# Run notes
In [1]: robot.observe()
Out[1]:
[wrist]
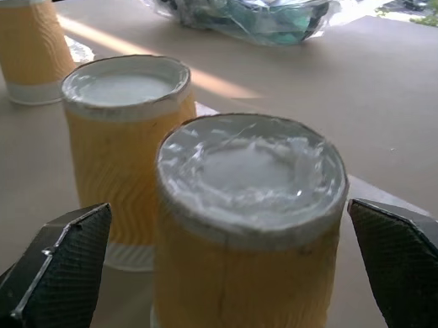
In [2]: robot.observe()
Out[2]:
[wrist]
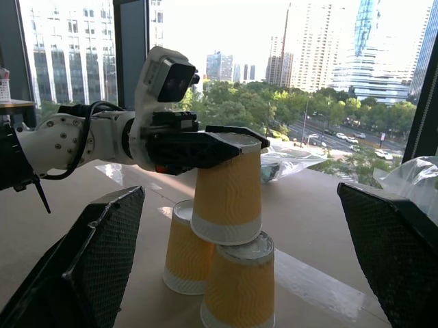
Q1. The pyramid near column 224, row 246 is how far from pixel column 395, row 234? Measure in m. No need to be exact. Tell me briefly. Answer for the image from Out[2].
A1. ~0.19 m

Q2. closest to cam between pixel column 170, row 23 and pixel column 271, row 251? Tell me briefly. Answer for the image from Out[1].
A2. Pixel column 271, row 251, it seems.

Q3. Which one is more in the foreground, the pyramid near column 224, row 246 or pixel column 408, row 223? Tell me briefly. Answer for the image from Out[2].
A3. Pixel column 408, row 223.

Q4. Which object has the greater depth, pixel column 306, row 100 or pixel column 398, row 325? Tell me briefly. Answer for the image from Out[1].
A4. Probably pixel column 306, row 100.

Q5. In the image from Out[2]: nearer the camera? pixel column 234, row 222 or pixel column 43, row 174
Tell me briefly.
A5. Pixel column 234, row 222 is closer.

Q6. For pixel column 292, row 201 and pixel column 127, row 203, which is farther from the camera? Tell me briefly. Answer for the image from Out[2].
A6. It's pixel column 292, row 201.

